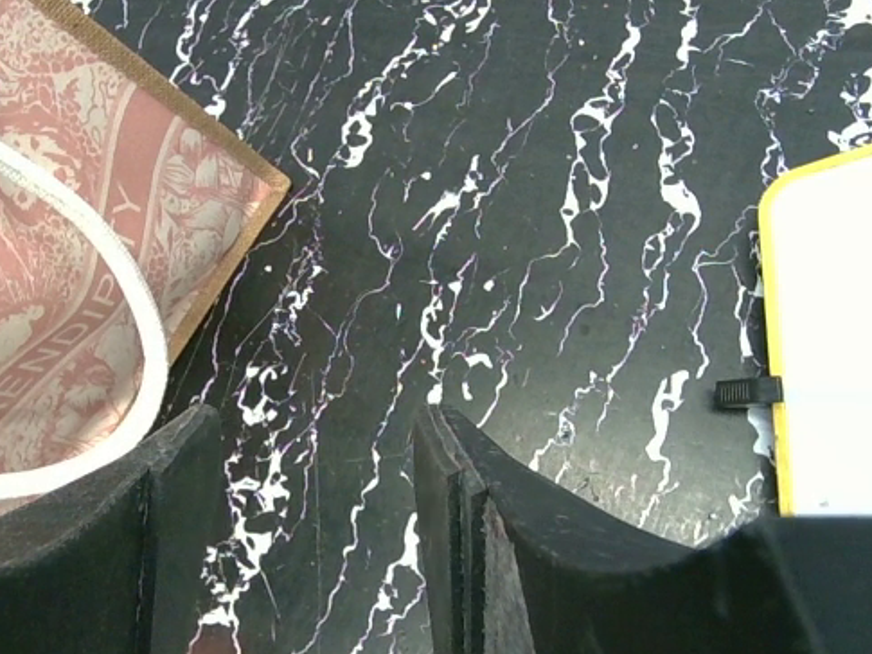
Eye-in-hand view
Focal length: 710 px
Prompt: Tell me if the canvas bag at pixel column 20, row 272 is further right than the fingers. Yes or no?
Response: no

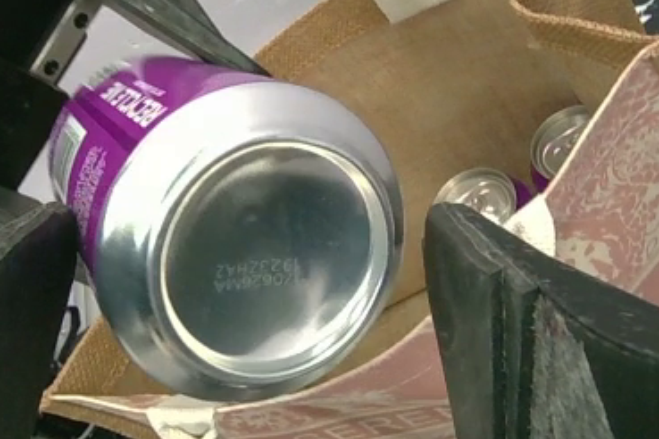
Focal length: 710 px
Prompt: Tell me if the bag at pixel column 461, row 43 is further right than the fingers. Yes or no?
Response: yes

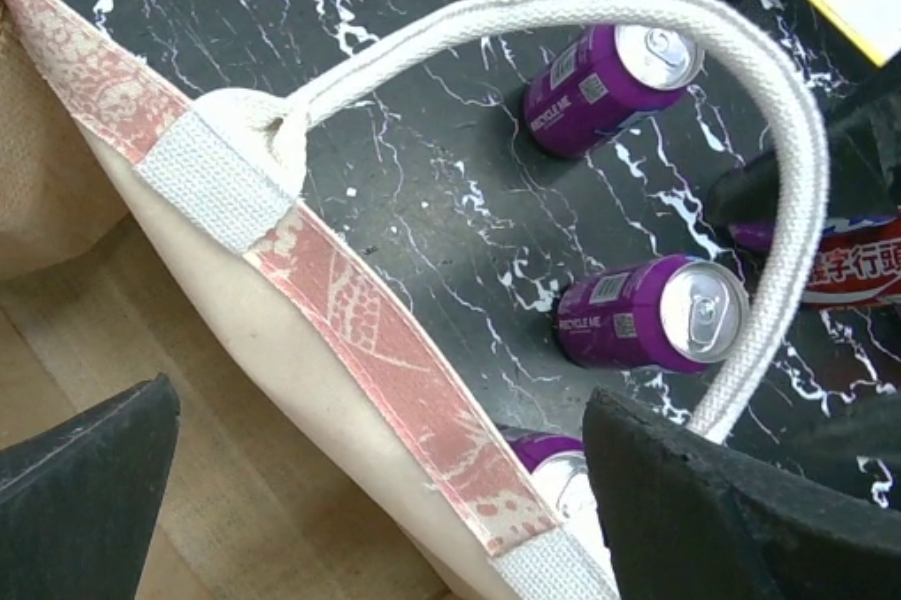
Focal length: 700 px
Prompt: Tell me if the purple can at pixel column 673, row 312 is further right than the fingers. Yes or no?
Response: yes

